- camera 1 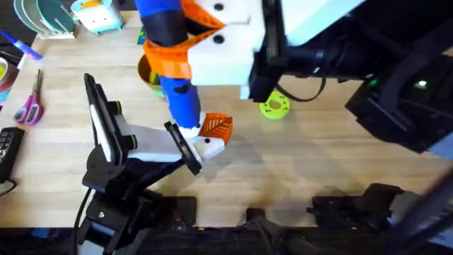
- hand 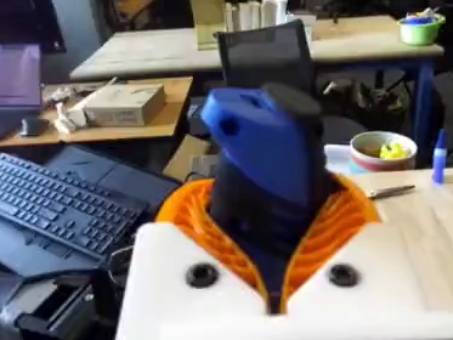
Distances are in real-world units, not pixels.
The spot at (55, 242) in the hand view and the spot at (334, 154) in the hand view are 67 centimetres apart.
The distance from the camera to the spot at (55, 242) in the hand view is 84 centimetres.
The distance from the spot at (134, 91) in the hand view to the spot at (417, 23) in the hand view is 157 centimetres.
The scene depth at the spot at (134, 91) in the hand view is 177 centimetres.
